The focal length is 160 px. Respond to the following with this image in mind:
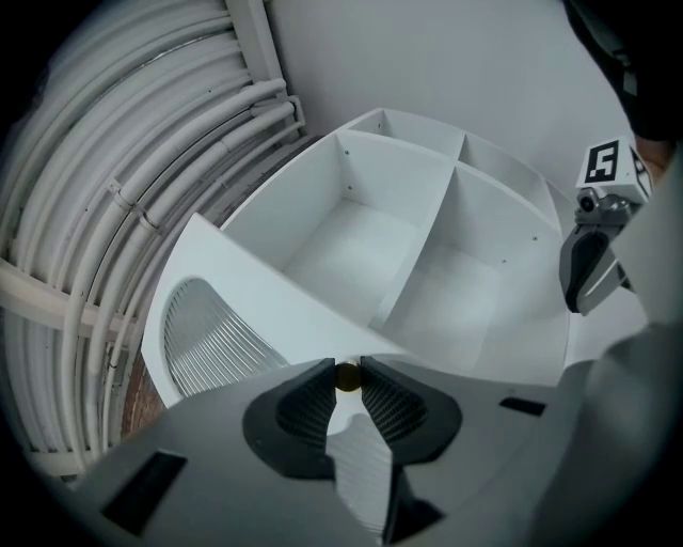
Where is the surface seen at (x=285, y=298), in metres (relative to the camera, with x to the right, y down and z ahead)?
(-0.064, 0.028, 0.172)

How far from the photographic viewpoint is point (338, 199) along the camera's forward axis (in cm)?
54.2

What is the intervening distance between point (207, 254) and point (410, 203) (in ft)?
1.639

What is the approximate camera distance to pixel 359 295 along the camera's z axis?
1.393 feet

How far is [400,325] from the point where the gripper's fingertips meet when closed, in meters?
0.321

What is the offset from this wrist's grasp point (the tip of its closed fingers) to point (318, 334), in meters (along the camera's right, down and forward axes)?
(-0.032, 0.008, 0.045)

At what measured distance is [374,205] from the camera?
52.7 centimetres

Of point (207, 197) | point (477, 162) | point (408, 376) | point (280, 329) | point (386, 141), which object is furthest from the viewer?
point (207, 197)

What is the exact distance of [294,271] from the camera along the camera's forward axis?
1.520 feet

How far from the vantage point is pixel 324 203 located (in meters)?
0.487

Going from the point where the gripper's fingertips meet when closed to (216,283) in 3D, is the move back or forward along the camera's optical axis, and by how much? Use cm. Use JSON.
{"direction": "forward", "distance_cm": 8.1}

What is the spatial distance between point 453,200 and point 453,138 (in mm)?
296

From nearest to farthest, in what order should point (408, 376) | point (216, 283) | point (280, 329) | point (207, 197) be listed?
point (408, 376), point (280, 329), point (216, 283), point (207, 197)

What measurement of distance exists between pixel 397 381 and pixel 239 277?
0.206 m

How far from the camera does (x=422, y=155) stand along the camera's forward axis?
297 mm

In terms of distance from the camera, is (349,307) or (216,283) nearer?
(216,283)

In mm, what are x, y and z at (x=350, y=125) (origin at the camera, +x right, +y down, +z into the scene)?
(22, -428, 368)

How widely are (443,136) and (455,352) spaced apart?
2.247 feet

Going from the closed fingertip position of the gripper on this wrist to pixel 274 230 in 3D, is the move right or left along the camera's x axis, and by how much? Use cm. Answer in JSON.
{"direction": "left", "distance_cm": 17.1}

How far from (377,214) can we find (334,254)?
0.686ft

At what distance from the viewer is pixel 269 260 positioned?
0.391 m

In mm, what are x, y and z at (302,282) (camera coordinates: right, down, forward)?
(-115, 25, 448)

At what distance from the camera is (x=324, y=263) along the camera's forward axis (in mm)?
468

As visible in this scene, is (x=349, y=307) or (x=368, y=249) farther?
(x=368, y=249)

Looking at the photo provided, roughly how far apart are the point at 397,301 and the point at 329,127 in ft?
4.057

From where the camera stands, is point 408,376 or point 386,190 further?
point 386,190

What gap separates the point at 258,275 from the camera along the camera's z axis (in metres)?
0.185
